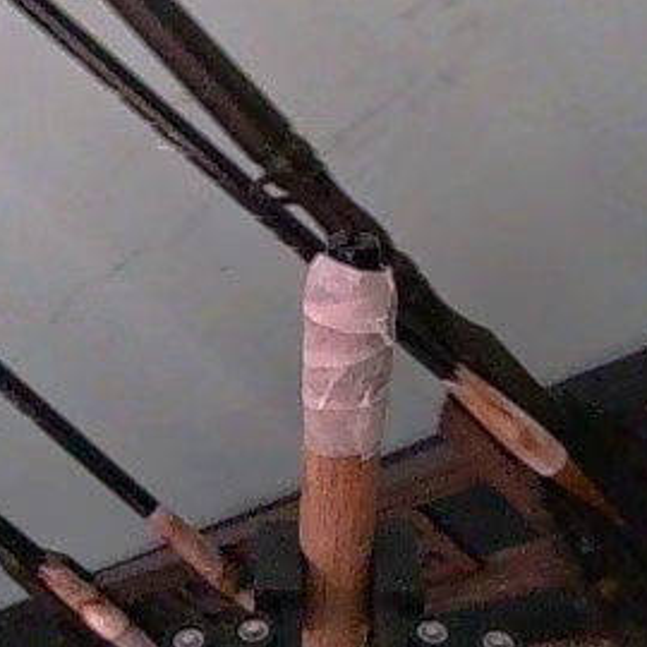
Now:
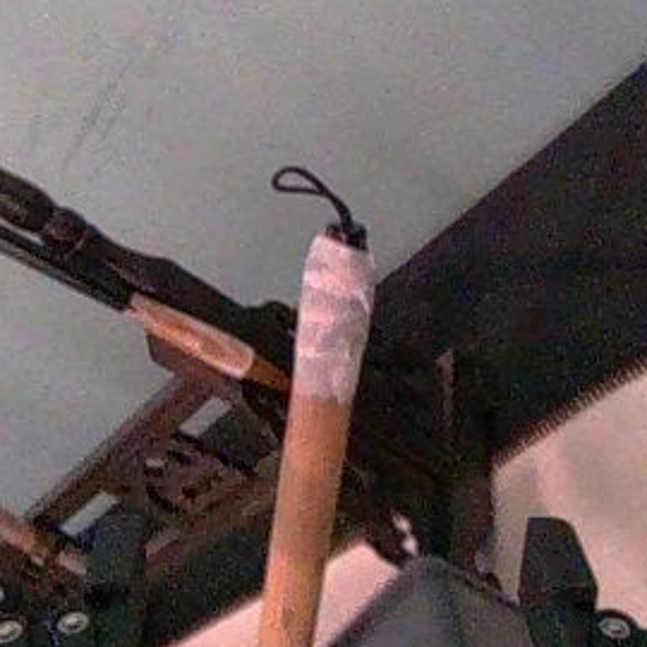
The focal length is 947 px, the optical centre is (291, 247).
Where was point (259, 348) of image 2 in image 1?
[570, 450]
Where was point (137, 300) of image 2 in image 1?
[463, 372]
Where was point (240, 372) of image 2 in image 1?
[548, 471]
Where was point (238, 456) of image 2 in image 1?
[470, 541]
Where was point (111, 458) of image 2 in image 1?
hidden
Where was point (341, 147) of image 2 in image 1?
[595, 225]
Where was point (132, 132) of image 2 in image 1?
[377, 162]
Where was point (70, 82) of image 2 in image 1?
[330, 98]
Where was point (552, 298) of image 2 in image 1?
out of view
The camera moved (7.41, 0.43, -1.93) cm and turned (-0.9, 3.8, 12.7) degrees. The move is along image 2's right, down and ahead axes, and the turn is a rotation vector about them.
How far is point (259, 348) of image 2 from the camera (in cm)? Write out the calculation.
Match in image 1: (570, 450)
Lens distortion: small
Corrected for the turn = (570, 450) rotated by (0.9, -3.8, -12.7) degrees = (538, 373)
Shift in x = 538 - 259 = 279 px
Pixels from centre = 538 - 291 = 247 px
Depth = (focal length * move right - pixels from centre * move ahead) / shift = (947 * 7.41 - 247 * (-1.93)) / 279 = (7017.27 - (-476.71)) / 279 = 7493.98 / 279 = 26.9 cm
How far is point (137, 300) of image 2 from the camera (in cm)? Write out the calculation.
Match in image 1: (463, 372)
Lens distortion: small
Corrected for the turn = (463, 372) rotated by (0.9, -3.8, -12.7) degrees = (420, 322)
Shift in x = 420 - 137 = 283 px
Pixels from centre = 420 - 291 = 129 px
Depth = (focal length * move right - pixels from centre * move ahead) / shift = (947 * 7.41 - 129 * (-1.93)) / 283 = (7017.27 - (-248.97)) / 283 = 7266.24 / 283 = 25.7 cm
